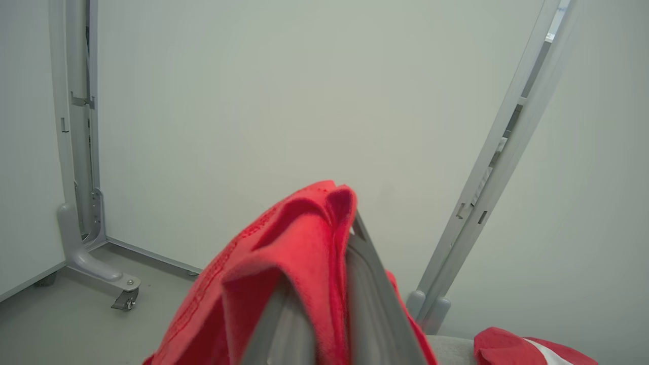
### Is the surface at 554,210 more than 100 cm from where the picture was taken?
No

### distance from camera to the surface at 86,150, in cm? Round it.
About 63 cm.

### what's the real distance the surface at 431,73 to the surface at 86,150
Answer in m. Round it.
About 0.86 m, straight-line.

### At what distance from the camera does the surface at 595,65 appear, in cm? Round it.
The surface at 595,65 sits about 44 cm away.

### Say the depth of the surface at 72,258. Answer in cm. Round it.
The surface at 72,258 sits about 60 cm away.

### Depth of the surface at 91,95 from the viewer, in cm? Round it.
59 cm.

